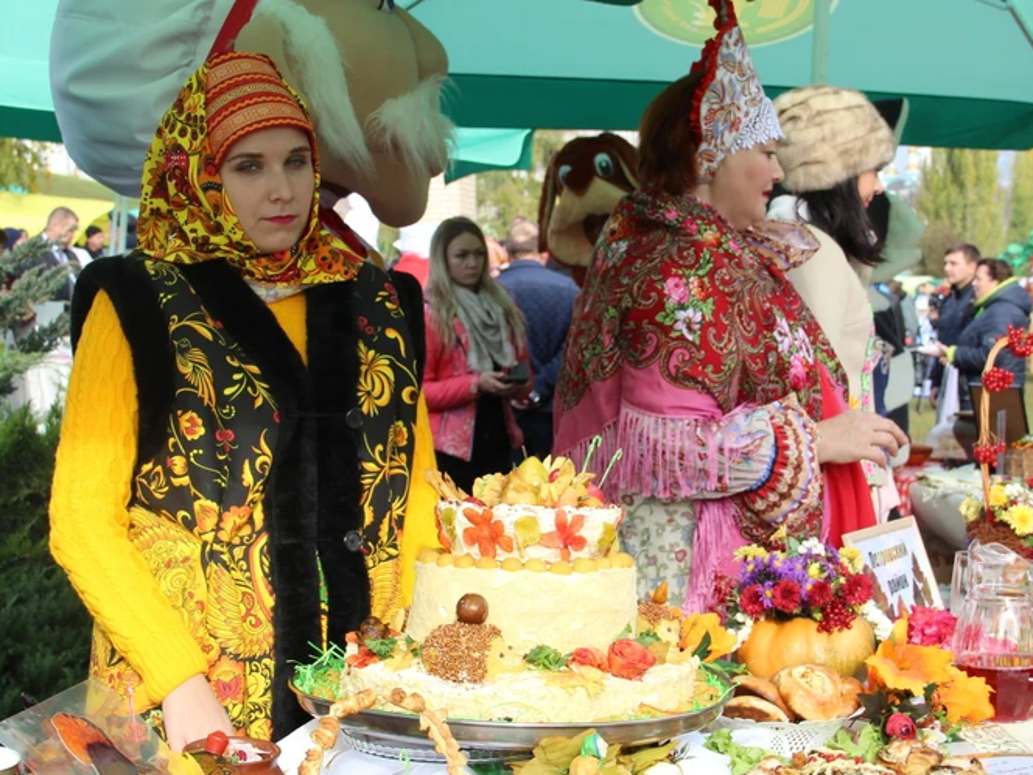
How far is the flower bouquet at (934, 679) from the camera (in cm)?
242.8
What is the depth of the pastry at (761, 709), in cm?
232.2
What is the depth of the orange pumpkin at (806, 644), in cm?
250.8
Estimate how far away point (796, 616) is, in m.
2.529
